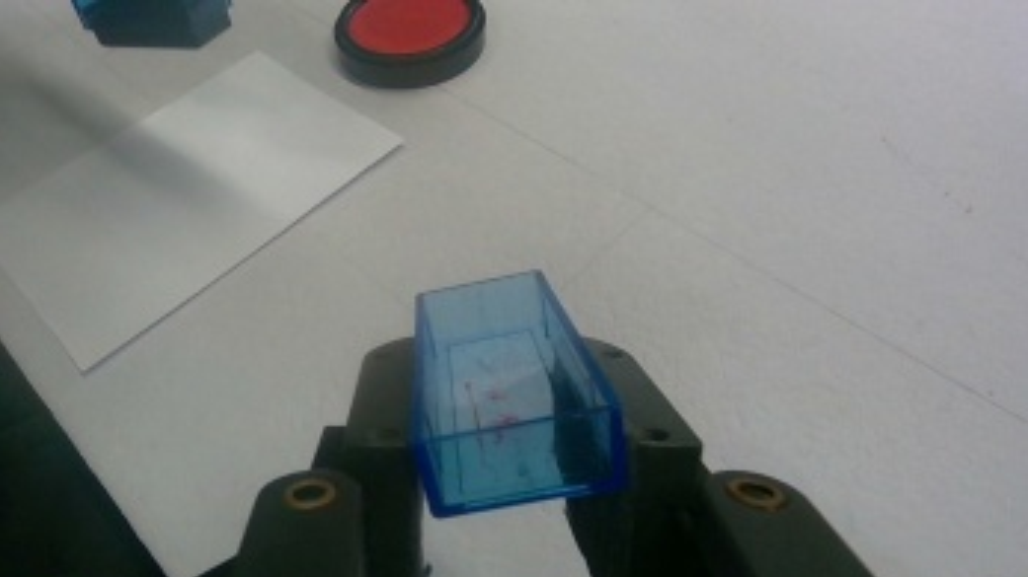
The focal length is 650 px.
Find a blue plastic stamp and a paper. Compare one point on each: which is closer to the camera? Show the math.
Blue plastic stamp: at (516, 436), depth ≈ 7.6 cm
Paper: at (128, 229), depth ≈ 25.1 cm
Comparison: 7.6 < 25.1
Closer: blue plastic stamp
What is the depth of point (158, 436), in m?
0.202
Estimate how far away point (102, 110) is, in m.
0.293
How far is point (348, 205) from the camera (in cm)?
24.8
